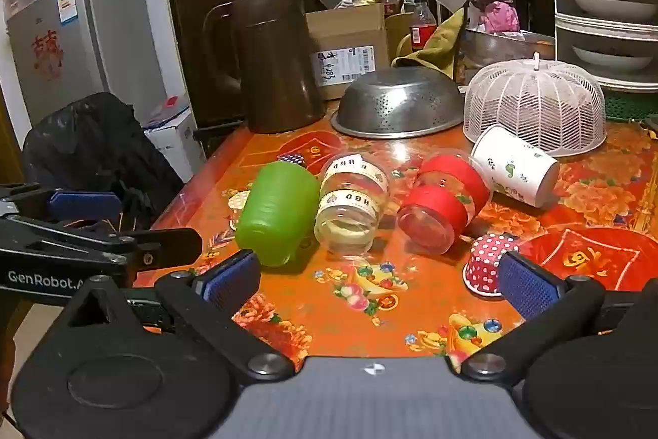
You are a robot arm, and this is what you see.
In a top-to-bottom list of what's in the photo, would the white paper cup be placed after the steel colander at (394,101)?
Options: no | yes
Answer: yes
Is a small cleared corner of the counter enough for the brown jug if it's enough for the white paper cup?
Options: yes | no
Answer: no
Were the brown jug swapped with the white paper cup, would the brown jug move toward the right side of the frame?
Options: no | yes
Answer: yes
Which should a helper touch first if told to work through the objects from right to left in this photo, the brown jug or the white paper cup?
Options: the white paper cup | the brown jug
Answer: the white paper cup
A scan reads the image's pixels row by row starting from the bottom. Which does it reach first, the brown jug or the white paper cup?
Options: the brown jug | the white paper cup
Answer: the white paper cup
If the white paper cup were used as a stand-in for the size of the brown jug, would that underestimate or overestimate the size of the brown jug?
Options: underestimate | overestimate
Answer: underestimate
